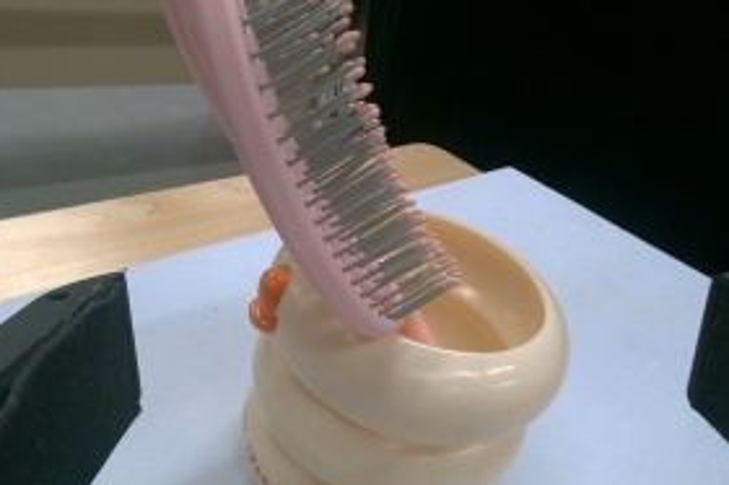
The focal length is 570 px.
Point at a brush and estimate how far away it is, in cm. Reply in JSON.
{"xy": [310, 185], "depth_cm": 11.2}
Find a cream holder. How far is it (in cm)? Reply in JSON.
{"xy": [387, 418], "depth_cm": 15.9}
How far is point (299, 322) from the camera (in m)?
0.163
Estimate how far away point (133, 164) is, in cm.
173.6
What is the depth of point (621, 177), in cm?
92.9
